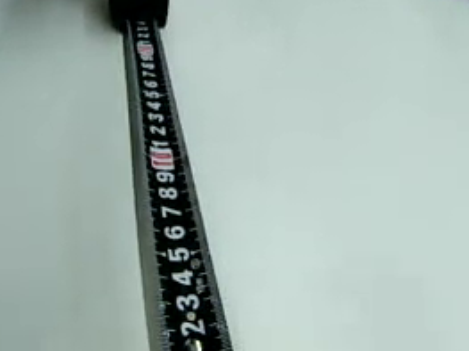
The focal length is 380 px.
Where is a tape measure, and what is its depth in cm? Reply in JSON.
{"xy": [182, 289], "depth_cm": 13.6}
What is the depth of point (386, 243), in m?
0.159
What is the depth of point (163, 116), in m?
0.196
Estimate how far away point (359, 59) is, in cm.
24.7
